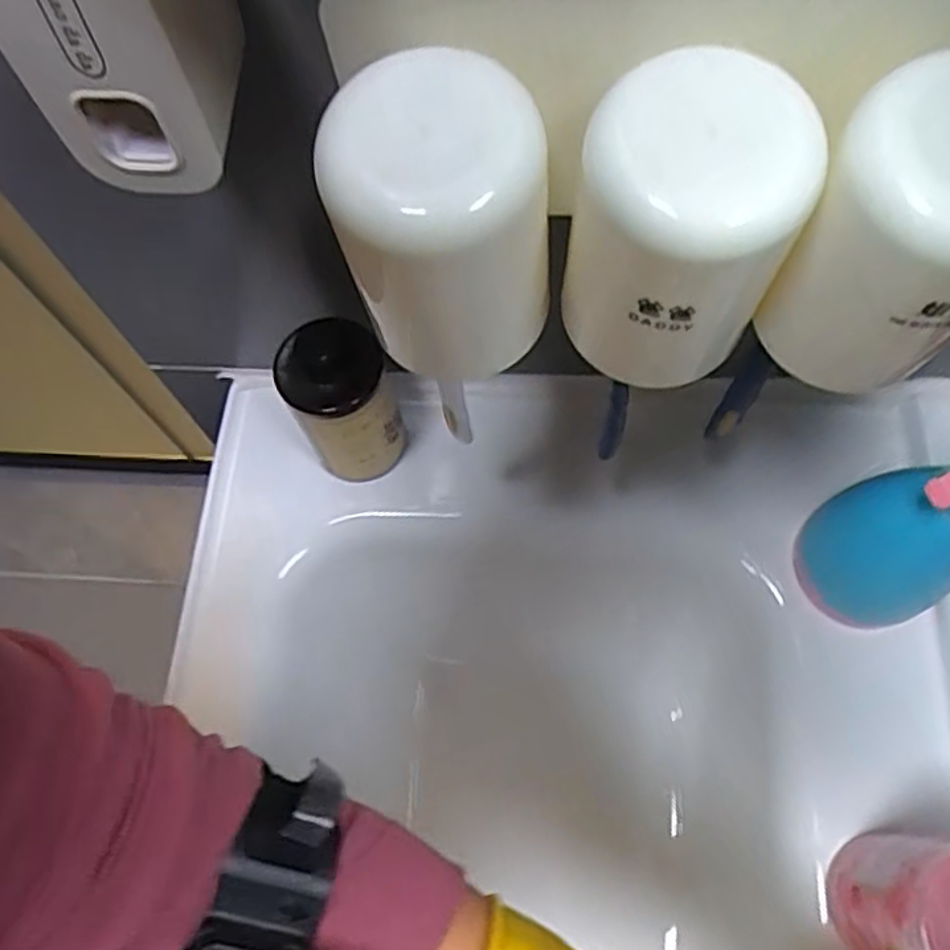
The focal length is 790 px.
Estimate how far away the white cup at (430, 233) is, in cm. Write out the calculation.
Opposite edges: (433, 46), (433, 380)
Actual span ~ 10.1 cm
Span in pixels = 380 - 46 = 334 px
Depth = focal length * actual span / span in pixels = 790 * 10.1 / 334 = 23.9 cm
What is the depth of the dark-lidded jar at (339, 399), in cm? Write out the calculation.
Opposite edges: (305, 323), (382, 476)
Actual span ~ 10.8 cm
Span in pixels = sqrt((382 - 305)**2 + (476 - 323)**2) = 171 px
Depth = focal length * actual span / span in pixels = 790 * 10.8 / 171 = 49.9 cm
